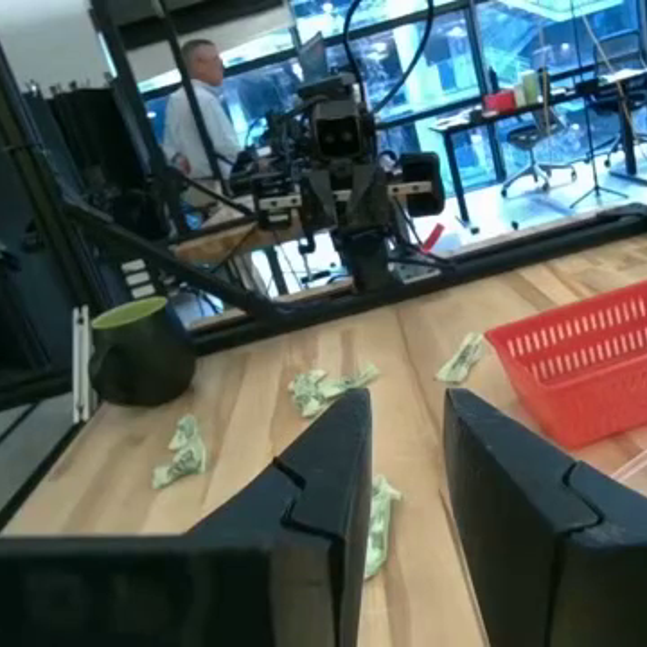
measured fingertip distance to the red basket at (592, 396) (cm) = 29
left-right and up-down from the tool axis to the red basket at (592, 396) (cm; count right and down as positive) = [13, 12]
